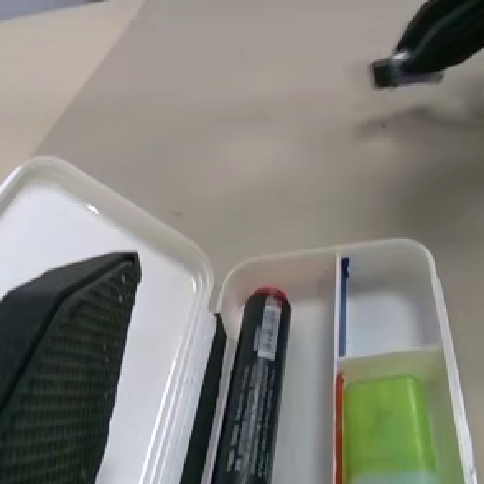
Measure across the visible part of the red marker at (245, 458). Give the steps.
Actual size ≈ 1.7 cm
Endpoints: (217, 454), (272, 463)
Size in pixels = √((272 − 217)² + (463 − 454)²) = 56 px
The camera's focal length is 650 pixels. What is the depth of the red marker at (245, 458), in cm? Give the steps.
Depth = focal length × actual size ÷ size in pixels = 650 × 1.7 ÷ 56 = 19.7 cm
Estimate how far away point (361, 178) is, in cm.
33.8
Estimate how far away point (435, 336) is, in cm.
24.0
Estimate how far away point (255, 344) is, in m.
0.235
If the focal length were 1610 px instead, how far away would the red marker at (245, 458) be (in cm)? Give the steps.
Depth = focal length × actual size ÷ size in pixels = 1610 × 1.7 ÷ 56 = 48.9 cm
